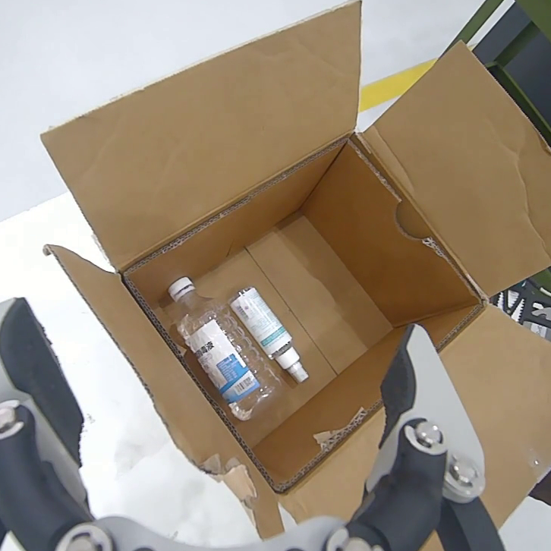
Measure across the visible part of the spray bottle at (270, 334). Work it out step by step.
True span ≈ 14.0 cm
Endpoints: (239, 292), (305, 380)
Span in the image = √((305 - 239)² + (380 - 292)²) = 110 px
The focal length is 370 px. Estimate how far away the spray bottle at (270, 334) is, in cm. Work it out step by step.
Depth = focal length · true span / span in the image = 370 · 14.0 / 110 = 47.1 cm
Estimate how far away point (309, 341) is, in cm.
49.8
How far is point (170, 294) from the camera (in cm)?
43.8
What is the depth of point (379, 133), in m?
0.385
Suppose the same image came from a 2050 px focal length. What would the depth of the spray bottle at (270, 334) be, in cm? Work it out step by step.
Depth = focal length · true span / span in the image = 2050 · 14.0 / 110 = 260.9 cm
